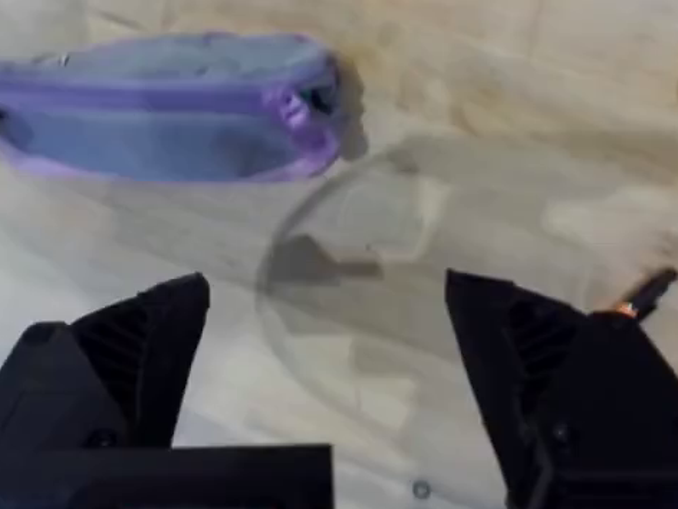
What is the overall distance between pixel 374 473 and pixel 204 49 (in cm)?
28.0

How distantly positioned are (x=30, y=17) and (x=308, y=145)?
8.54 inches

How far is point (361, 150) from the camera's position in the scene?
32.5 centimetres

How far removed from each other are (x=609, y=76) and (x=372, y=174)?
14.7cm

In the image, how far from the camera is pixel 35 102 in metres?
0.24

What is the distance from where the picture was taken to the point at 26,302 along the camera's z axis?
0.36m

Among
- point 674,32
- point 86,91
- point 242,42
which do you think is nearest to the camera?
point 86,91

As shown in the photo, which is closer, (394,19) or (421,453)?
(394,19)

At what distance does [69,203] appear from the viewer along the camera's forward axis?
1.130ft

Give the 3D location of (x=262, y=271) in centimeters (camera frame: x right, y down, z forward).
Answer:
(-5.0, 1.1, 34.0)

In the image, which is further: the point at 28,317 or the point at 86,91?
the point at 28,317

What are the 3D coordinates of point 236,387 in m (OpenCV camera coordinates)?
(-0.069, 0.089, 0.351)

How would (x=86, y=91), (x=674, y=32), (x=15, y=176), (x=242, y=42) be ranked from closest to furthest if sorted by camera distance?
1. (x=86, y=91)
2. (x=242, y=42)
3. (x=674, y=32)
4. (x=15, y=176)

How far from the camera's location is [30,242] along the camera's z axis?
35.0 centimetres

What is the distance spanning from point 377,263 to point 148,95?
6.56 inches

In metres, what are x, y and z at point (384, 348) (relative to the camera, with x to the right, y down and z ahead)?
(0.029, 0.061, 0.340)

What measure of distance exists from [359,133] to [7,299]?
0.27m

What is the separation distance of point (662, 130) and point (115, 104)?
0.30m

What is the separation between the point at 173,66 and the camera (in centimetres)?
24.3

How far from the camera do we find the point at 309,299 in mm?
340

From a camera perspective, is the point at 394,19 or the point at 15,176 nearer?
the point at 394,19

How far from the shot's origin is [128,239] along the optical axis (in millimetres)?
344

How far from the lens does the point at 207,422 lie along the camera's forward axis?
1.169 ft
